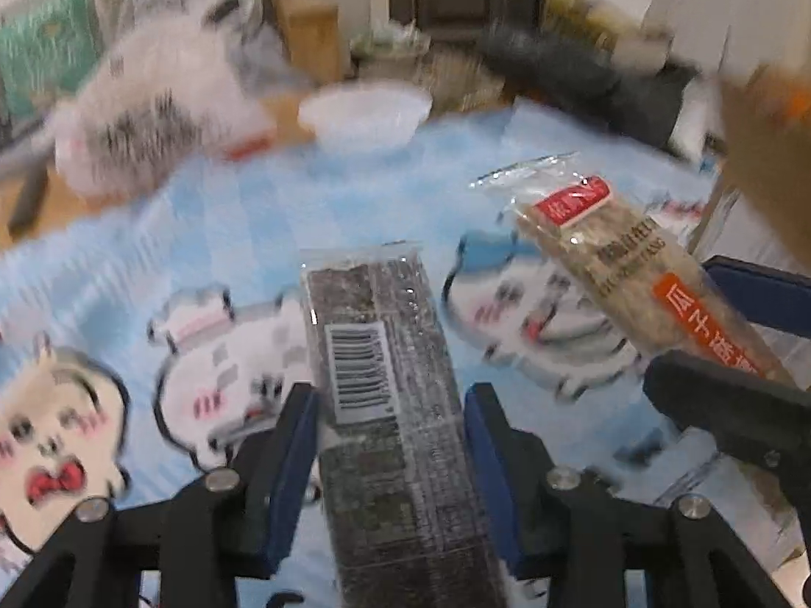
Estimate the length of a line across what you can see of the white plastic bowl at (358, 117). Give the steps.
Actual size ≈ 13.4 cm
Edges: (300, 123), (429, 111)
Size in the image = √((429 - 300)² + (123 - 111)²) = 130 px
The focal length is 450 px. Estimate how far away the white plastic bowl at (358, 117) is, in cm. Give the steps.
Depth = focal length · actual size / size in the image = 450 · 13.4 / 130 = 46.4 cm
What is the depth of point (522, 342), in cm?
26.6
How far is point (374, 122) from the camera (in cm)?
48.6
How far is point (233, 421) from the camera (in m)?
0.23
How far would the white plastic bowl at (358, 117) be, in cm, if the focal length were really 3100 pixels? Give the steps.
Depth = focal length · actual size / size in the image = 3100 · 13.4 / 130 = 319.5 cm
